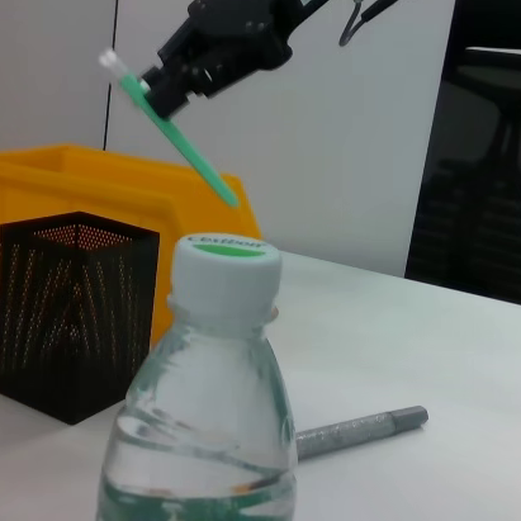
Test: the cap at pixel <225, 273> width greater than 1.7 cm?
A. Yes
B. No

A

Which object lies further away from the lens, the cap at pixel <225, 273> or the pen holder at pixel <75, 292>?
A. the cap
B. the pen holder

B

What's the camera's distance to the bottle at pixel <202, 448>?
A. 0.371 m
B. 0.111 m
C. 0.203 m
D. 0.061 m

C

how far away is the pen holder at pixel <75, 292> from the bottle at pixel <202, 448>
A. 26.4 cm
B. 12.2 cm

A

